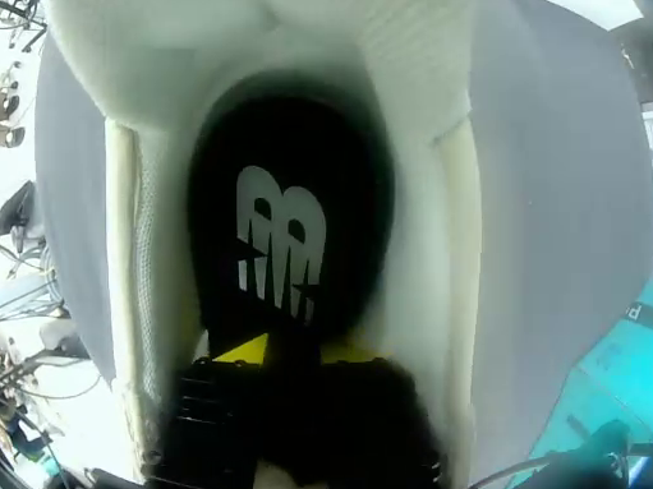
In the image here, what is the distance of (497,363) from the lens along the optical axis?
0.147 metres

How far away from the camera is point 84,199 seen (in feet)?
0.367

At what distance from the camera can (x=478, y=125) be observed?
0.119 m

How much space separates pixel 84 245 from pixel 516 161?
265 mm

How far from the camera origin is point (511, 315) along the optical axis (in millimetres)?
140

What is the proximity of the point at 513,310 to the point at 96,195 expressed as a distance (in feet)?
0.867

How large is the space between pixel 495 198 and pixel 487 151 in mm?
26

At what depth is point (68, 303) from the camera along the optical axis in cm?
12.3

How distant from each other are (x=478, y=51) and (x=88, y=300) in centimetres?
29.2

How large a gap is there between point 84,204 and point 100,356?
0.110 meters

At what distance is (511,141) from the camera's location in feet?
0.398

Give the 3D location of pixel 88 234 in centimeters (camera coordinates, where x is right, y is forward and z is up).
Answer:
(-14.2, 11.6, 0.5)

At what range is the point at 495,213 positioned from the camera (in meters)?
0.128

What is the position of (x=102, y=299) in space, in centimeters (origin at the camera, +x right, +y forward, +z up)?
(-13.8, 12.3, -3.6)

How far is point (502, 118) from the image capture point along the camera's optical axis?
119 millimetres

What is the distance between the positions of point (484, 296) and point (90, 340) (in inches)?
10.31

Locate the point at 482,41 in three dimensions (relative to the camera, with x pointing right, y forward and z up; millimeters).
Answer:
(102, 110, 122)

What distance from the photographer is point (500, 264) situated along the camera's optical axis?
0.133 m
